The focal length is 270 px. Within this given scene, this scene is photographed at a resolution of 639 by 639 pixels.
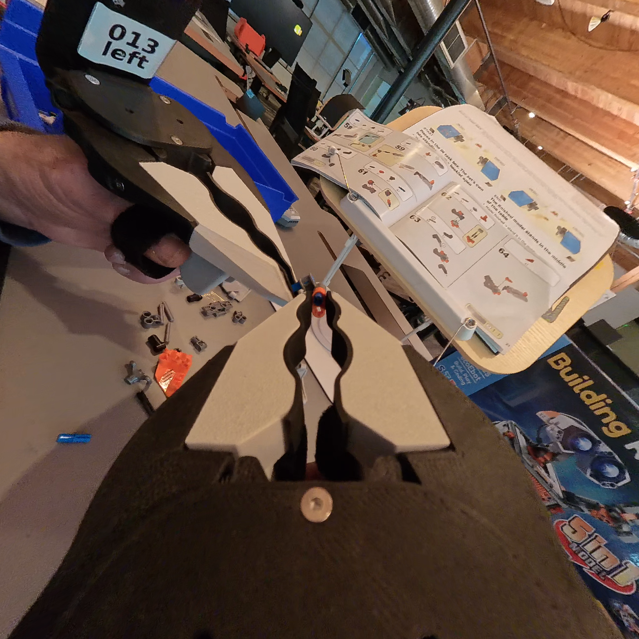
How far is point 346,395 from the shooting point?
7.6 cm

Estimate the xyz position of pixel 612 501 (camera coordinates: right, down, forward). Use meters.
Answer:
(0.284, 0.176, 0.259)

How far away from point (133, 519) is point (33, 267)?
0.908 feet

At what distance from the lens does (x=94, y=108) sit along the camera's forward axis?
124 mm

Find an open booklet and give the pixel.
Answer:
(483, 221)

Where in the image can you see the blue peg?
[295, 287]

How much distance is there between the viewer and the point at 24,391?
0.173 meters

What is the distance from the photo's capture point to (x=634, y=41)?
3045mm

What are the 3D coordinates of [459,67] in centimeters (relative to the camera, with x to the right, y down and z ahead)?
(247.2, -444.3, 472.5)

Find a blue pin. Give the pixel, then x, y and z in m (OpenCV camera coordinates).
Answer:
(73, 438), at (-0.155, 0.075, 0.169)

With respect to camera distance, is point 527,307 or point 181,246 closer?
point 181,246

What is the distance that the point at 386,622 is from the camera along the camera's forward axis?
3.7 cm

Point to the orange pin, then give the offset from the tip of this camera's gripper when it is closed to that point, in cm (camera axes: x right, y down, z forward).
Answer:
(317, 302), offset (-0.2, 0.6, -1.4)

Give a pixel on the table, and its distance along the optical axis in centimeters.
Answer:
(52,363), 19.1 centimeters

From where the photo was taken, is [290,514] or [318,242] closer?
[290,514]

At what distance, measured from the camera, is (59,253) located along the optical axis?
0.798 ft

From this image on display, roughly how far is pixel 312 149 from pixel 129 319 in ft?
1.029

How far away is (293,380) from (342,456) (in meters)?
0.214

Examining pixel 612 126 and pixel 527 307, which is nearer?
pixel 527 307

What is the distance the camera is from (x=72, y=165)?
0.142 m

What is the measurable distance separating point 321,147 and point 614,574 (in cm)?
56.0

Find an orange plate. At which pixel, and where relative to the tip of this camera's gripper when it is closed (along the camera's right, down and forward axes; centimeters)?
[171,370], offset (-13.1, 6.0, 8.4)

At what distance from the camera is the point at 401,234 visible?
303 millimetres
